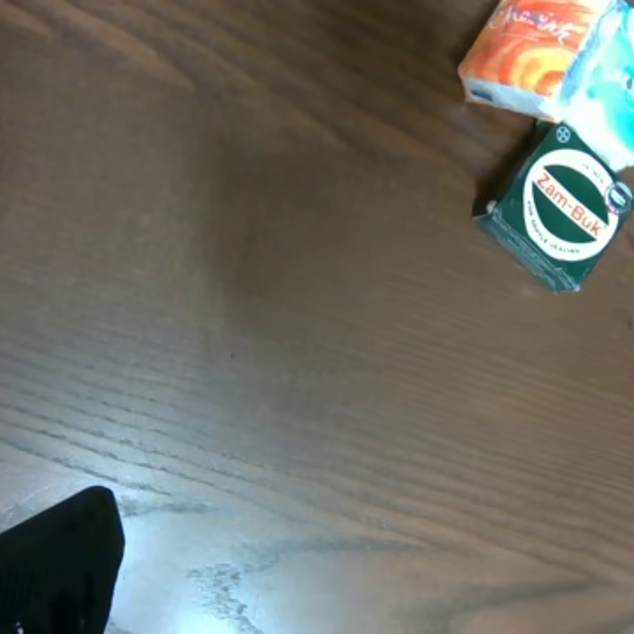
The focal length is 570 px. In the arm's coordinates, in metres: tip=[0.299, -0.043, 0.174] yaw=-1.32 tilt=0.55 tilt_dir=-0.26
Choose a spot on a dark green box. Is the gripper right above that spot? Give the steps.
Dark green box: pixel (555, 219)
Going straight down, the gripper lands at: (274, 395)
Error right in the picture ≈ 0.134 m
Error up in the picture ≈ 0.088 m
Picture right, in the arm's axes = (cos(yaw), sin(yaw)) = (cos(-1.32), sin(-1.32)) = (0.248, -0.969)
Picture up, in the arm's axes = (-sin(yaw), cos(yaw)) = (0.969, 0.248)
Move = error right × picture right + error up × picture up = 0.134 × (0.248, -0.969) + 0.088 × (0.969, 0.248) = (0.119, -0.108) m
New position = tip + move = (0.299, -0.043) + (0.119, -0.108) = (0.418, -0.151) m
Distance to move = √(0.119² + (-0.108)²) = 0.161 m
Lined up (within 0.02 m)? 0.161 ≥ 0.02, so no
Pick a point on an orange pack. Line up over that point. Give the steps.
Orange pack: pixel (523, 51)
Going straight down, the gripper lands at: (274, 395)
Error right in the picture ≈ 0.106 m
Error up in the picture ≈ 0.161 m
Picture right, in the arm's axes = (cos(yaw), sin(yaw)) = (cos(-1.32), sin(-1.32)) = (0.248, -0.969)
Picture up, in the arm's axes = (-sin(yaw), cos(yaw)) = (0.969, 0.248)
Move = error right × picture right + error up × picture up = 0.106 × (0.248, -0.969) + 0.161 × (0.969, 0.248) = (0.182, -0.063) m
New position = tip + move = (0.299, -0.043) + (0.182, -0.063) = (0.481, -0.106) m
Distance to move = √(0.182² + (-0.063)²) = 0.193 m
Lined up before the move (within 0.02 m)? 0.193 ≥ 0.02, so no
